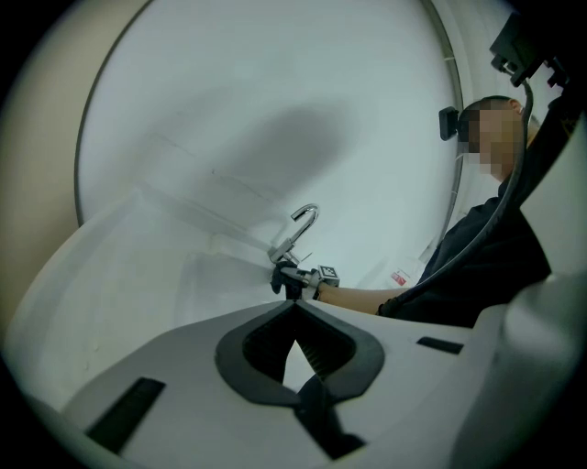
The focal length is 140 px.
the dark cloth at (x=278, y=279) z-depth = 17.7 in
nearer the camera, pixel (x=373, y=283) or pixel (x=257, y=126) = pixel (x=257, y=126)
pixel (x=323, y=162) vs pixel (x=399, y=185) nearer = pixel (x=323, y=162)
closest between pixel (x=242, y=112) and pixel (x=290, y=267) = pixel (x=242, y=112)
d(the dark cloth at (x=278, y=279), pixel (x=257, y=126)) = 18.3 in
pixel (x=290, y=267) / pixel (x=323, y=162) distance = 15.0 in
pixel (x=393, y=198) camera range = 27.5 in
